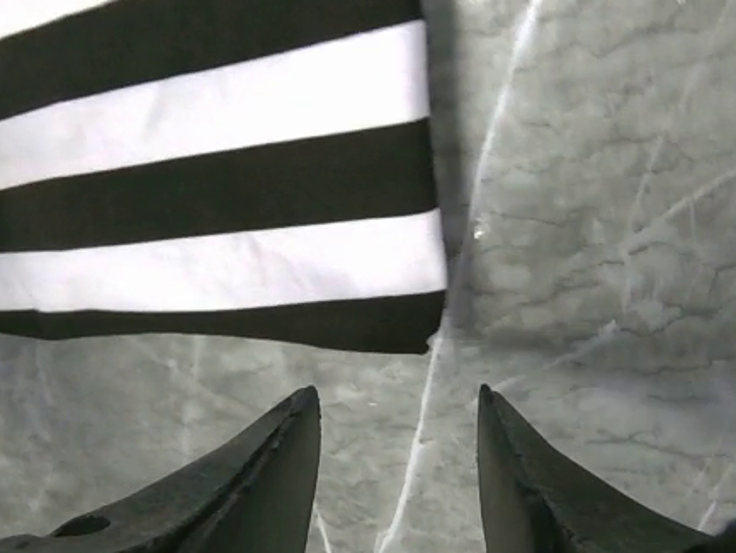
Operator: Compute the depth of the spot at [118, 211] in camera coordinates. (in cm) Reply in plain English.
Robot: The distance from the camera to the spot at [118, 211] comes out to 18.5 centimetres.
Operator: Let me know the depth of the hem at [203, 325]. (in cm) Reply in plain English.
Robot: Along the camera's viewing axis, the hem at [203, 325] is 18.5 centimetres out.
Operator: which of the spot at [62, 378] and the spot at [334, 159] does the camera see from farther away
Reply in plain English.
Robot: Of the spot at [62, 378] and the spot at [334, 159], the camera is farther from the spot at [62, 378].
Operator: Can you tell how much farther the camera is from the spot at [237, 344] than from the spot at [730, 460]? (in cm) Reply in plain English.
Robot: The depth of the spot at [237, 344] exceeds that of the spot at [730, 460] by 6.4 centimetres.
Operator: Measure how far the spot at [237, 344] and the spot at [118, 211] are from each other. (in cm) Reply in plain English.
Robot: Measured point to point, the spot at [237, 344] and the spot at [118, 211] are 5.2 centimetres apart.
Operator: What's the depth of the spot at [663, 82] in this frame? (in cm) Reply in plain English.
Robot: The estimated depth of the spot at [663, 82] from the camera is 12.7 centimetres.
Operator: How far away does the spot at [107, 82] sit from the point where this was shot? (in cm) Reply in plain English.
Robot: The spot at [107, 82] appears at a camera distance of 17.8 centimetres.
